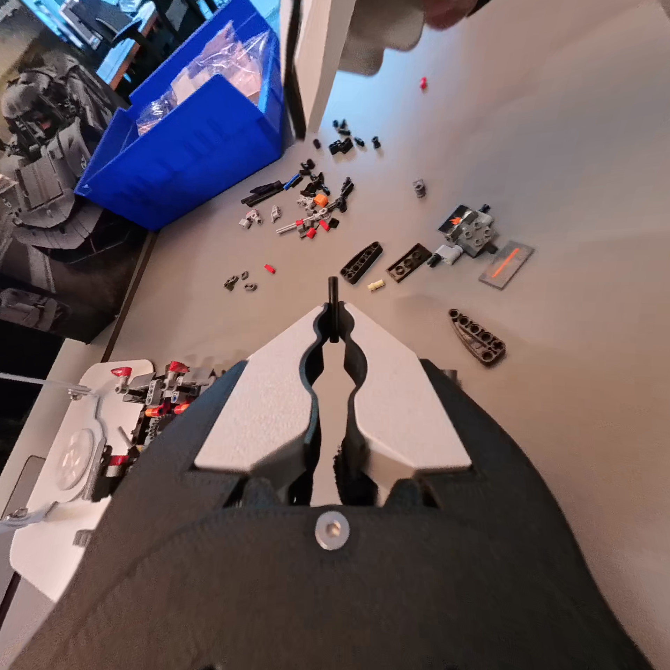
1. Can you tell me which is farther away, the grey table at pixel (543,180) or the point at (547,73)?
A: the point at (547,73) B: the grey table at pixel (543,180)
A
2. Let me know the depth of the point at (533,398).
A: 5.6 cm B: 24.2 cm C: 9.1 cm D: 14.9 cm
D
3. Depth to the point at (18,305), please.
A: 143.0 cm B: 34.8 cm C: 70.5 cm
B
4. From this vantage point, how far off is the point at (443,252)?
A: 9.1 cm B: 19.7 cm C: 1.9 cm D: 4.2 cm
B
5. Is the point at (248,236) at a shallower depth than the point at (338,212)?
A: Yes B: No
B
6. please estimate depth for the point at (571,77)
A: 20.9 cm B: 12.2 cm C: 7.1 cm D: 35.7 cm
A
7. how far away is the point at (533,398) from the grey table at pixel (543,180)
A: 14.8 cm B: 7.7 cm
A
